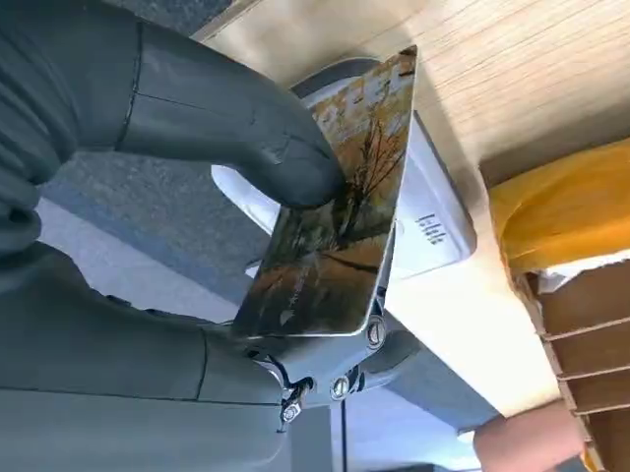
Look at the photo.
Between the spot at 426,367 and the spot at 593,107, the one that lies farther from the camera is the spot at 426,367.
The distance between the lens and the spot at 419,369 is 2.54 m.
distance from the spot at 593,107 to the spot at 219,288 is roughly 1.70 m
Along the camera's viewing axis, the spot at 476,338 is 0.36 m out.
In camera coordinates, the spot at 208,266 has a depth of 1.64 m.
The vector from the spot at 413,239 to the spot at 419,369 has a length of 2.53 m.
